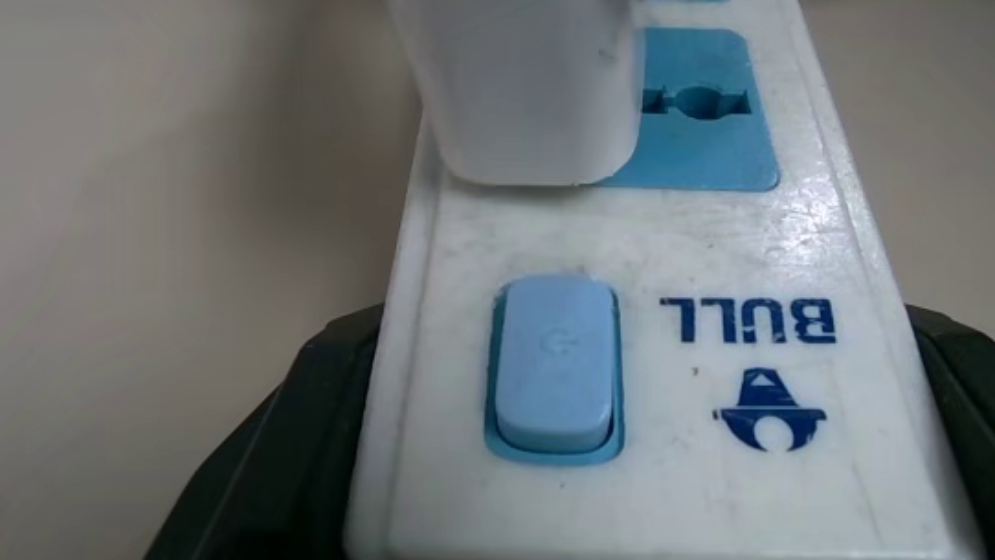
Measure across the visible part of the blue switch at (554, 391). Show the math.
True size: about 1.9 cm
Edges: (554, 274), (554, 463)
Size in the image = 463 - 274 = 189 px
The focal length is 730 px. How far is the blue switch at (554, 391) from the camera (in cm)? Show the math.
Depth = focal length * true size / size in the image = 730 * 1.9 / 189 = 7.3 cm
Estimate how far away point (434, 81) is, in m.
0.074
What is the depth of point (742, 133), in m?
0.094
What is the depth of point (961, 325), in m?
0.079
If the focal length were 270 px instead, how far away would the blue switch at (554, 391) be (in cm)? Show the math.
Depth = focal length * true size / size in the image = 270 * 1.9 / 189 = 2.7 cm
